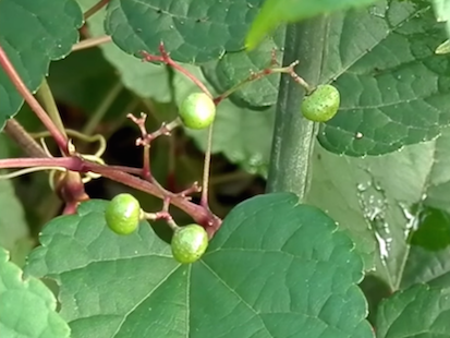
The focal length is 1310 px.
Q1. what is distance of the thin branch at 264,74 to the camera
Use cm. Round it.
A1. The depth is 23 centimeters.

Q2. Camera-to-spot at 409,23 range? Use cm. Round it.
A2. Roughly 26 centimeters from the viewpoint.

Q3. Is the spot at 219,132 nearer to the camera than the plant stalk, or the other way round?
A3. The plant stalk is nearer the lens.

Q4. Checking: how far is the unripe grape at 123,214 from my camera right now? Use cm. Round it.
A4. The unripe grape at 123,214 sits about 23 centimeters away.

